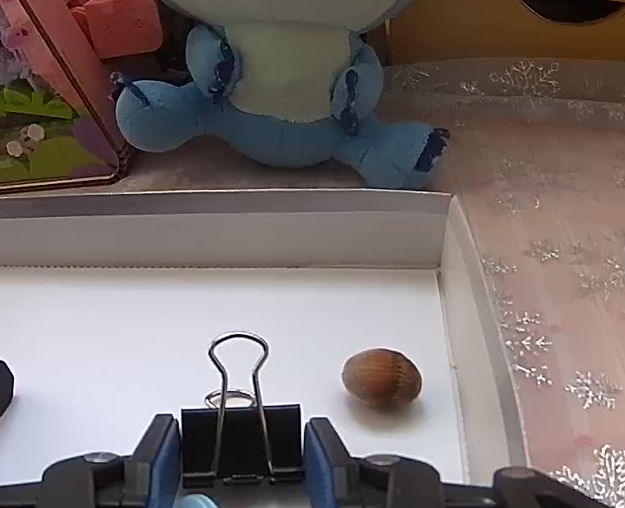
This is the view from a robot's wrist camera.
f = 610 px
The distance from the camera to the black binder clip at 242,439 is 14.2 centimetres.
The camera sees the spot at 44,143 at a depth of 30.4 centimetres.
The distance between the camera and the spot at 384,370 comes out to 17.7 centimetres.
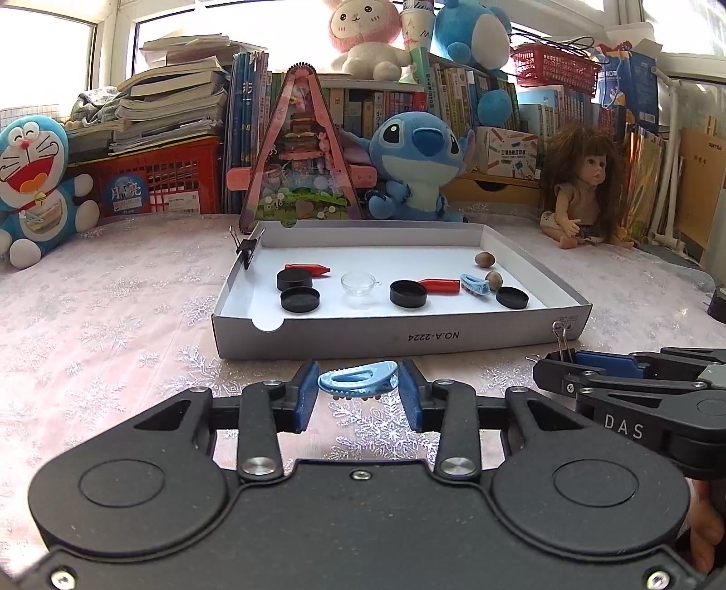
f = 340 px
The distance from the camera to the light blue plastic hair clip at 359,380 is 14.8 centimetres.
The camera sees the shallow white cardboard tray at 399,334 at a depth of 21.9 centimetres.
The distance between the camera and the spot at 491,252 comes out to 41.7 centimetres.
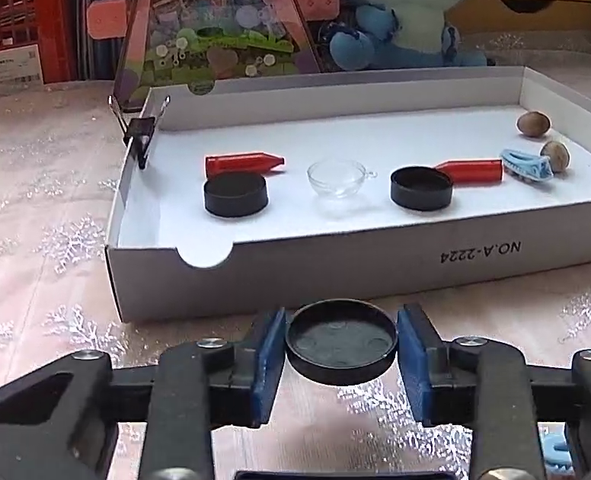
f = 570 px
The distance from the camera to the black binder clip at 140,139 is 30.4 centimetres.
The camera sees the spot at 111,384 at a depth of 9.7 centimetres.
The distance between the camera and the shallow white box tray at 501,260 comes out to 22.8 centimetres.
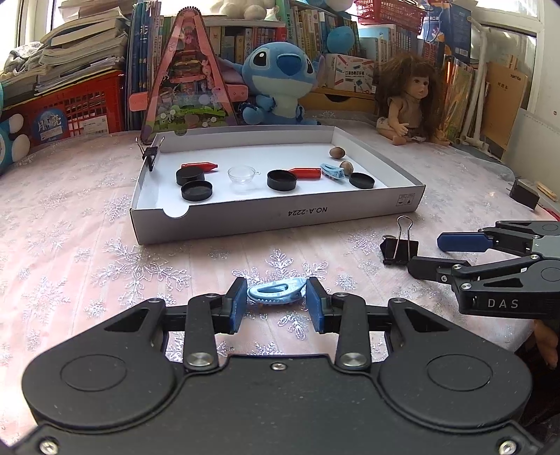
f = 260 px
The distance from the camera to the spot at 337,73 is 55.9 centimetres.
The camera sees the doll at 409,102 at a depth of 53.4 centimetres.
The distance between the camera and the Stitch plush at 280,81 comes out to 42.7 centimetres.
